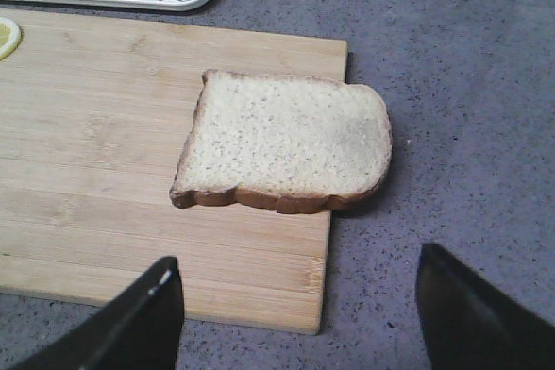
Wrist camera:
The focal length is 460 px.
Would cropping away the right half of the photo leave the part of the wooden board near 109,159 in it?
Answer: Yes.
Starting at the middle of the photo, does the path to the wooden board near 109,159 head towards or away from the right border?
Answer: Away from.
